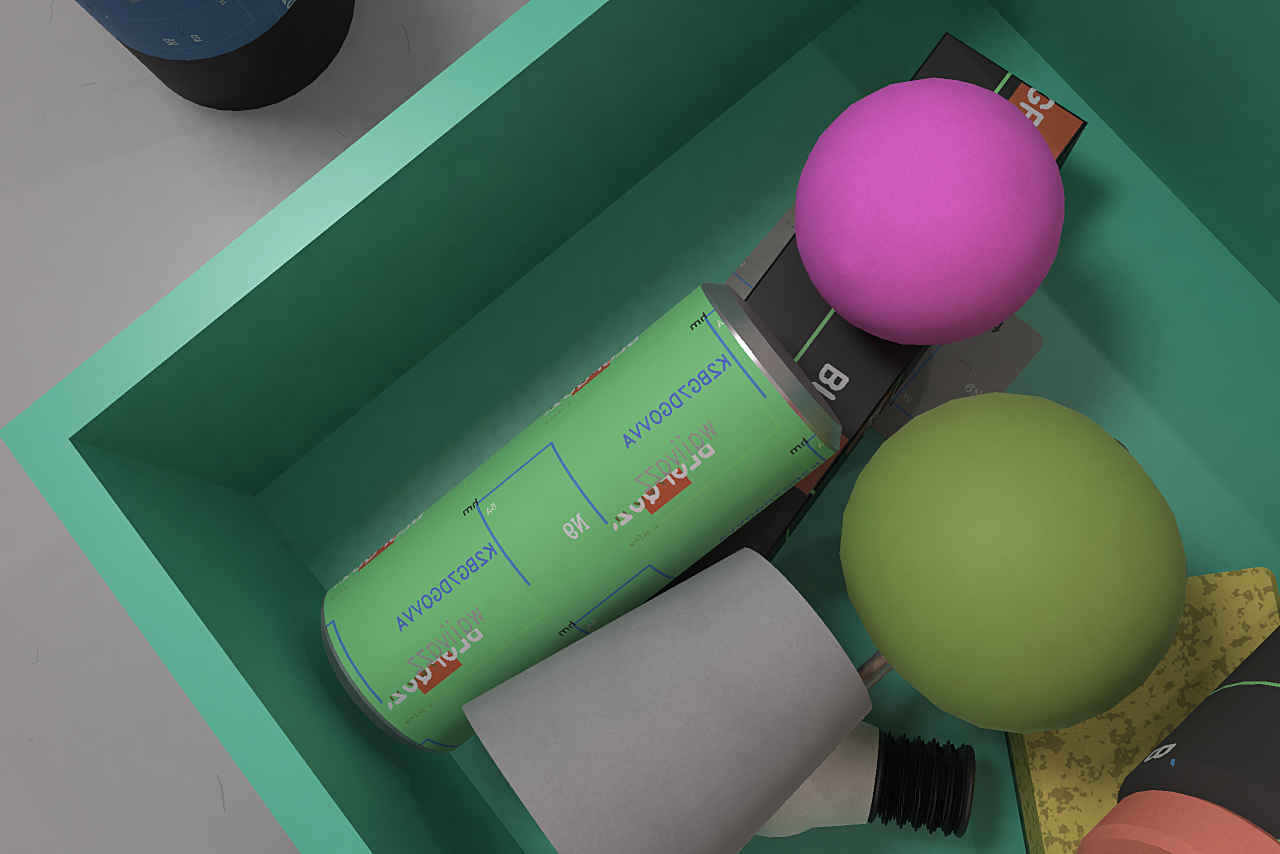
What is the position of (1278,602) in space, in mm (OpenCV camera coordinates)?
(168, 46, 368)

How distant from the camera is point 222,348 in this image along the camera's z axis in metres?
0.34

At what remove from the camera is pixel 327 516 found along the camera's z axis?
0.43m

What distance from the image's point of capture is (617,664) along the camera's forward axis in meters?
0.31

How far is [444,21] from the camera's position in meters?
0.46

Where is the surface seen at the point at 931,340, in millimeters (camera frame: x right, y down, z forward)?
(72, -21, 346)

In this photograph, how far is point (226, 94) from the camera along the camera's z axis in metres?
0.45

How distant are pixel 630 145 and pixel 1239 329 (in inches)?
7.43

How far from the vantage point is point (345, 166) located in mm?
324

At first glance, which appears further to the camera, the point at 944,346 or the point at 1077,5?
the point at 944,346

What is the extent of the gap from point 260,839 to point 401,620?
0.417ft

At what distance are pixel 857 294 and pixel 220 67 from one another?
0.708 feet

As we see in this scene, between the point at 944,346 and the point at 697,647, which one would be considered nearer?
the point at 697,647

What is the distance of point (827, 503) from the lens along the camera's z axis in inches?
16.43

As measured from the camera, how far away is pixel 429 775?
0.38 meters

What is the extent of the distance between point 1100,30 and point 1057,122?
30 mm

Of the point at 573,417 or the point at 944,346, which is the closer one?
the point at 573,417
